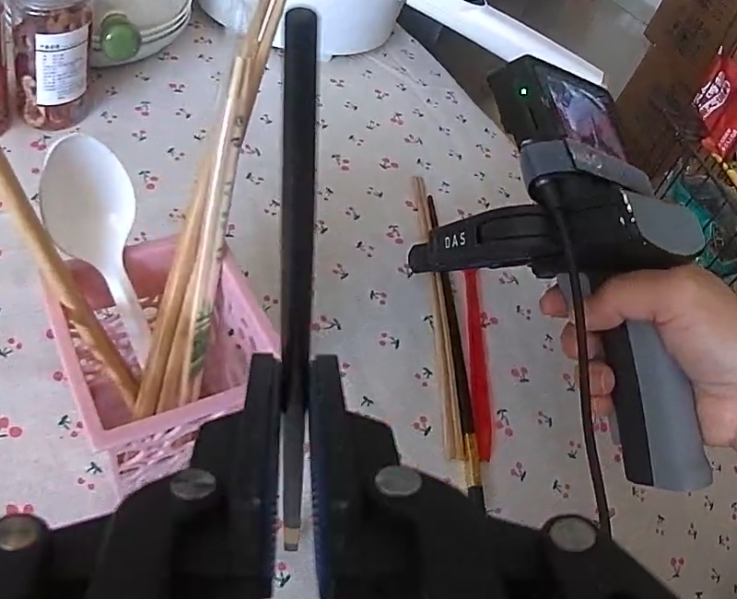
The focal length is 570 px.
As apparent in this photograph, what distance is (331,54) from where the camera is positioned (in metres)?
0.500

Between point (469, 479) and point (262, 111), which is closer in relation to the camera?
point (469, 479)

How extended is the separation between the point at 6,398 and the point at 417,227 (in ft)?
0.982

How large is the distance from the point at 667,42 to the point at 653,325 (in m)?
1.048

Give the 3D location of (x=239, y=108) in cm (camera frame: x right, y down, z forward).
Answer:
(-4.6, -6.9, 19.4)

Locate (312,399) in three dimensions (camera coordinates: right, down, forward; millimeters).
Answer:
(-10, 19, 106)

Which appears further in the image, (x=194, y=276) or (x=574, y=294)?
(x=574, y=294)

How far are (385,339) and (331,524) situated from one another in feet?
0.889

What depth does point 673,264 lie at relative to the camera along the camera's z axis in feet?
0.763

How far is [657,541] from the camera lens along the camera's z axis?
0.317 m

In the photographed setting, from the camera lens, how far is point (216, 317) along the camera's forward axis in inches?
9.27

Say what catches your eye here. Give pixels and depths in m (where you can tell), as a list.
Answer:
- pink basket [170,380]: 0.225 m
- black chopstick [297,168]

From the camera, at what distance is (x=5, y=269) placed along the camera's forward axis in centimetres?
27.9

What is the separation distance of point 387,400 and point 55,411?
180mm

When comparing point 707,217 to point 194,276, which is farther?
point 707,217

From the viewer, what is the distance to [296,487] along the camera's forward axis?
0.130 metres

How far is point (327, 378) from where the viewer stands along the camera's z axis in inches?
4.35

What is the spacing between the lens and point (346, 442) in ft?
0.298
